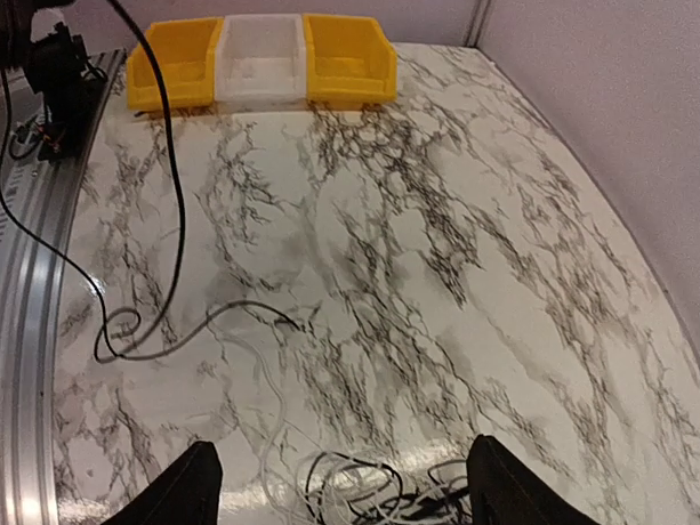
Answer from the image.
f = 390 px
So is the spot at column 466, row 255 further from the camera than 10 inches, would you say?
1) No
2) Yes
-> 2) Yes
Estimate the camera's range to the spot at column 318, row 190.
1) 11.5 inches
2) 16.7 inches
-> 2) 16.7 inches
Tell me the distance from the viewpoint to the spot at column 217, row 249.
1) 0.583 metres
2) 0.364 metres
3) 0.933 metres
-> 2) 0.364 metres
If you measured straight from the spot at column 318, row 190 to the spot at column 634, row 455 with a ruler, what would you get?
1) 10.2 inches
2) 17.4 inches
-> 2) 17.4 inches
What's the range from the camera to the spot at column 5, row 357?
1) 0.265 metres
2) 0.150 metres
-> 1) 0.265 metres
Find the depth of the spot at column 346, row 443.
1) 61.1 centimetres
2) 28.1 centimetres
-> 2) 28.1 centimetres
